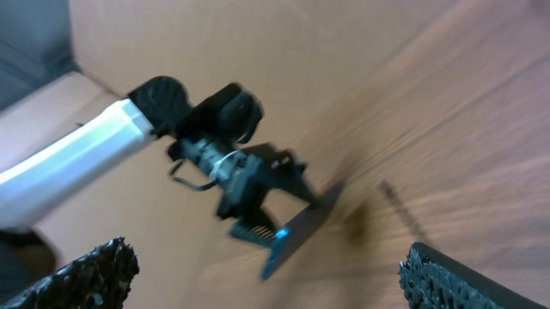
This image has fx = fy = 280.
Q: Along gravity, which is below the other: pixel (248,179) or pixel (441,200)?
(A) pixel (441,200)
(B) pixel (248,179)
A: A
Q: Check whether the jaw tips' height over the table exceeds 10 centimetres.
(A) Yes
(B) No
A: A
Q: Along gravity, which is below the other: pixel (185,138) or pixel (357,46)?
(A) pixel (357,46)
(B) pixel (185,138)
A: A
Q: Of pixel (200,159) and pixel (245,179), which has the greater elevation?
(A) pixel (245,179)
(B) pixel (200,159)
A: B
